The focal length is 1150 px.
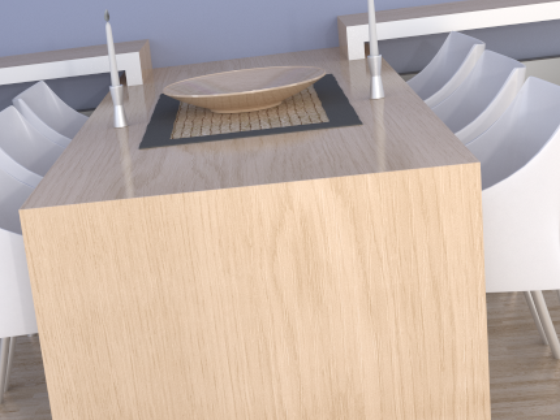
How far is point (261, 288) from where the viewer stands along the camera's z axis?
258 cm

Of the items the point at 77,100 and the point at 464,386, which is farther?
the point at 77,100

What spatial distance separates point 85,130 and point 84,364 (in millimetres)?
1044

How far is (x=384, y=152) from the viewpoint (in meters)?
2.72

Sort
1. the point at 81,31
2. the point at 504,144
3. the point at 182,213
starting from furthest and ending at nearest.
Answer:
the point at 81,31, the point at 504,144, the point at 182,213

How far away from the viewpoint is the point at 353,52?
4341mm

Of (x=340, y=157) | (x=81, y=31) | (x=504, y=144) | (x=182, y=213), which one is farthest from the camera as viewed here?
(x=81, y=31)

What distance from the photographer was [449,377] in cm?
265

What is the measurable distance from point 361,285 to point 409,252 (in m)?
0.13

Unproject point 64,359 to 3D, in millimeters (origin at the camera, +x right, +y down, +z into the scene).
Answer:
(-495, 345, 2613)

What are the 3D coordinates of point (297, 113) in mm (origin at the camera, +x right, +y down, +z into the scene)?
(47, -273, 3343)

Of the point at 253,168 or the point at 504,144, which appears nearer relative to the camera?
the point at 253,168

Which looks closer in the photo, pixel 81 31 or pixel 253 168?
pixel 253 168

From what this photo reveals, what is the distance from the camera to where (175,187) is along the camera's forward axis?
258 centimetres

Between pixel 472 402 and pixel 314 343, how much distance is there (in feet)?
1.25

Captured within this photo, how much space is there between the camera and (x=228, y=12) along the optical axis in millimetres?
4748

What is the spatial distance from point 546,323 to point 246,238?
109cm

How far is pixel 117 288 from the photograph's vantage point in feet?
8.45

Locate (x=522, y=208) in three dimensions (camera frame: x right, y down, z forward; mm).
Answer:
(545, 0, 2719)

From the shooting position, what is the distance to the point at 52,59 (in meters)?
4.42

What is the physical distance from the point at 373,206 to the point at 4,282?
0.90 metres

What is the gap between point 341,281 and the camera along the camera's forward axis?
102 inches

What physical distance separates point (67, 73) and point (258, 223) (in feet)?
6.58
